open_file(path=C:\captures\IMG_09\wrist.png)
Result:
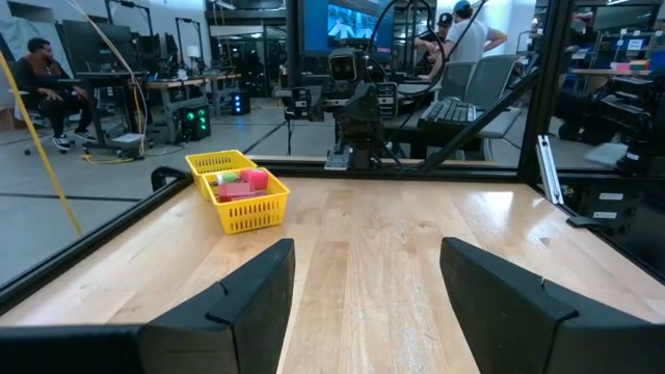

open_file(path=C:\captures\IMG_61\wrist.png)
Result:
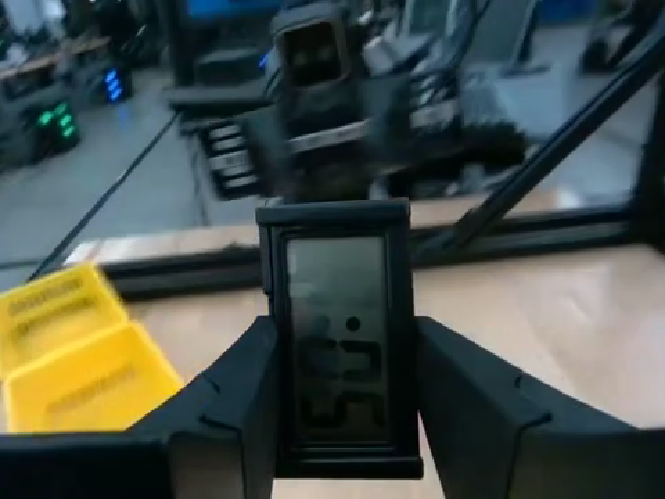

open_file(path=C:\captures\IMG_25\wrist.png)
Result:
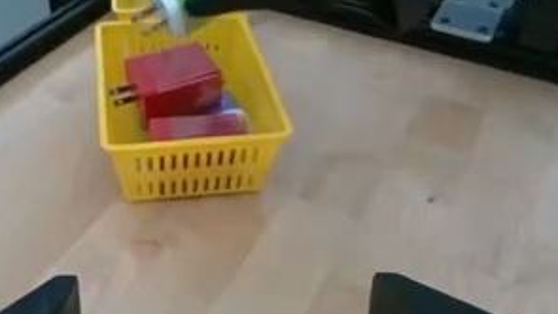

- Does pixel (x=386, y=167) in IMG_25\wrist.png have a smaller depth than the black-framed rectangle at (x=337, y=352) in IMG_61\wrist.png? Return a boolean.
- False
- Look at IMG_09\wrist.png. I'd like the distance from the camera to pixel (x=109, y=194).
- 9.6 feet.
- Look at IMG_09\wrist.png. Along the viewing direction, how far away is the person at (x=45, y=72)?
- 12.7 feet.
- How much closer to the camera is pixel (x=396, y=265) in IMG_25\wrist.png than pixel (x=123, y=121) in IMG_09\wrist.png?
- 13.6 feet.
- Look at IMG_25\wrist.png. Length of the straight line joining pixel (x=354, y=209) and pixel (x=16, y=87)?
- 0.9 feet.
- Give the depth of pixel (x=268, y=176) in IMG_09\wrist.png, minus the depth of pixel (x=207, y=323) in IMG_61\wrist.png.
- 0.3 feet.
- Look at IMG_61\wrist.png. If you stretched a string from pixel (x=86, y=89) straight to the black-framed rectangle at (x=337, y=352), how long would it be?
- 19.8 feet.
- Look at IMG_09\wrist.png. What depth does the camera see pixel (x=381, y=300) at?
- 1.2 feet.
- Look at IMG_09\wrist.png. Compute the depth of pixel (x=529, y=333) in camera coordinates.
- 0.2 feet.
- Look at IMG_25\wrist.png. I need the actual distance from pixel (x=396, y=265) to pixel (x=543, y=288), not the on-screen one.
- 0.3 feet.
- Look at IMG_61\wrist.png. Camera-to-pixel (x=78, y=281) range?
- 1.6 feet.
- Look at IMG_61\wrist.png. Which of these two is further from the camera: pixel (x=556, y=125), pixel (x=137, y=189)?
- Pixel (x=137, y=189).
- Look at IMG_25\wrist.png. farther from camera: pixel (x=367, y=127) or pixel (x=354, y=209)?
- Pixel (x=367, y=127).
